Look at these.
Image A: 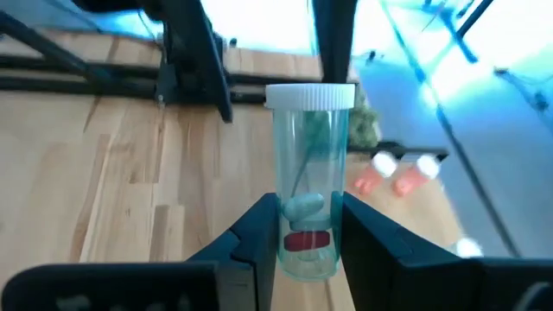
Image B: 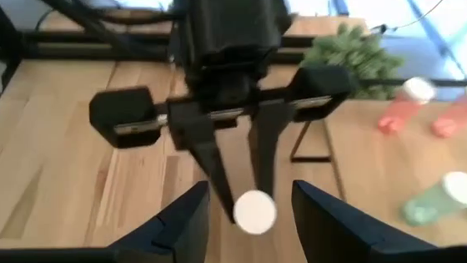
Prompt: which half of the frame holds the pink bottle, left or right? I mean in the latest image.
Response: right

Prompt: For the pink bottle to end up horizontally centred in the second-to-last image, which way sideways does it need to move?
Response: left

